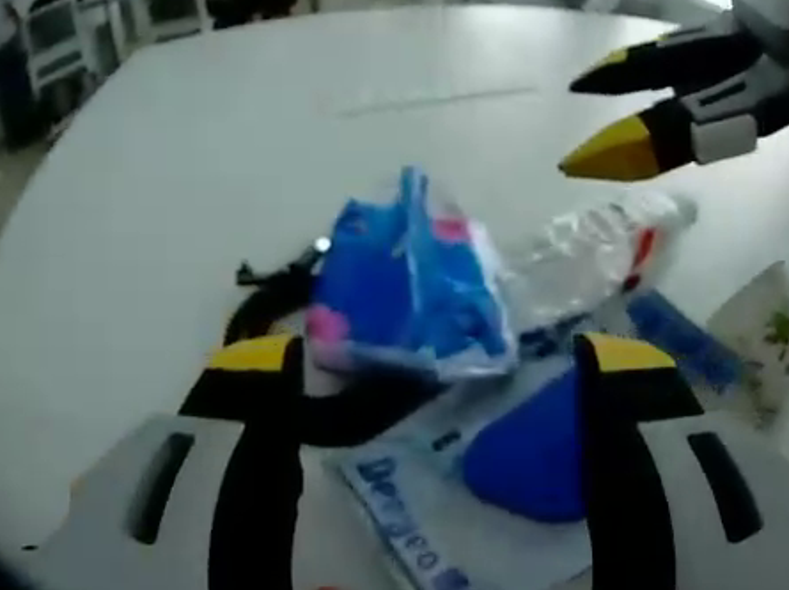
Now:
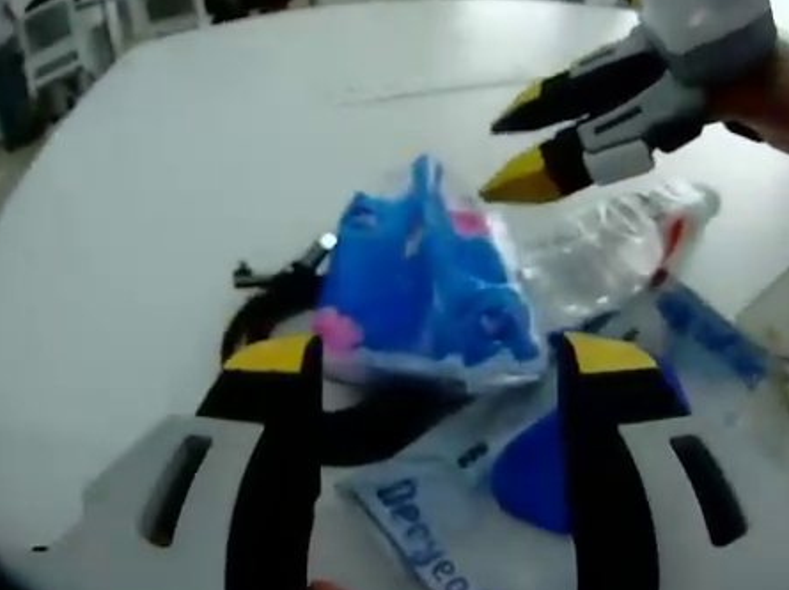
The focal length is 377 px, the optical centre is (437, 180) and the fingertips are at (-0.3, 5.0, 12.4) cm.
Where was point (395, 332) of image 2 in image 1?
[379, 327]
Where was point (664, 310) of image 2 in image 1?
[633, 314]
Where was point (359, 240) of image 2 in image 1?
[350, 243]
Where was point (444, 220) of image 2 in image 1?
[426, 228]
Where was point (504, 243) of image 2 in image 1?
[484, 249]
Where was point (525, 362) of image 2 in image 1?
[495, 356]
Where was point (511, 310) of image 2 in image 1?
[484, 310]
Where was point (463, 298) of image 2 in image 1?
[440, 298]
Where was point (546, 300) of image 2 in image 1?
[520, 301]
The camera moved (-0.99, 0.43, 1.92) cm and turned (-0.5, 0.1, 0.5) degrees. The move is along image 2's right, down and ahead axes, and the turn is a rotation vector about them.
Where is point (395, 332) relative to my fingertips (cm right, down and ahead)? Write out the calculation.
Same point in image 1: (379, 327)
Lens distortion: too large to triangulate
Depth ≈ 14.7 cm
Right of the camera ≈ -1.7 cm
Down from the camera ≈ 6.3 cm
Offset = (right, down, depth) − fingertips = (-1.7, 6.3, 14.7) − (-0.3, 5.0, 12.4) = (-1.4, 1.3, 2.3) cm
Would closing now pinch that exact spot? no
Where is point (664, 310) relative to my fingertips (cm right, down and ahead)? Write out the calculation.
Same point in image 1: (633, 314)
Lens distortion: too large to triangulate
Depth ≈ 18.3 cm
Right of the camera ≈ 13.3 cm
Down from the camera ≈ 7.7 cm
Offset = (right, down, depth) − fingertips = (13.3, 7.7, 18.3) − (-0.3, 5.0, 12.4) = (13.6, 2.7, 5.9) cm
Would closing now pinch that exact spot? no
